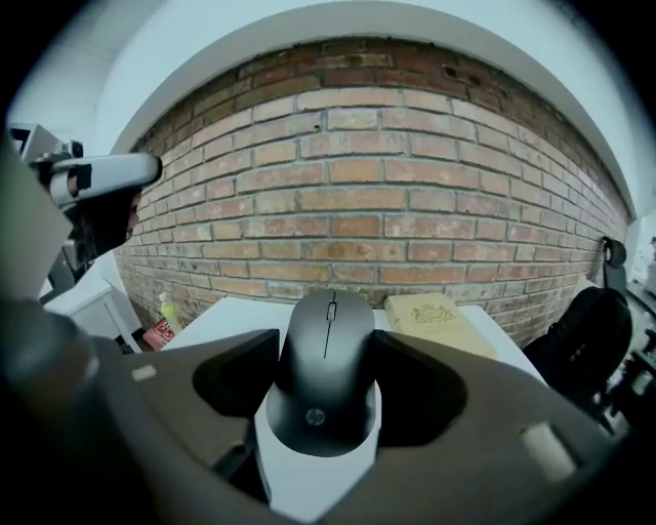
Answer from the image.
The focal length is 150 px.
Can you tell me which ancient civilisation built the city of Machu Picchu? The Inca built Machu Picchu.
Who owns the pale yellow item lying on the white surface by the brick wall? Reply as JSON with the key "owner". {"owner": "can't tell from the photo"}
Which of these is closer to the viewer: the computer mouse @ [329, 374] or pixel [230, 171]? The computer mouse @ [329, 374]
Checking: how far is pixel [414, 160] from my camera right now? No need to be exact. 27 centimetres
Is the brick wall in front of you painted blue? No, it's bare reddish-tan brick.
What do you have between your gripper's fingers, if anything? A dark HP computer mouse
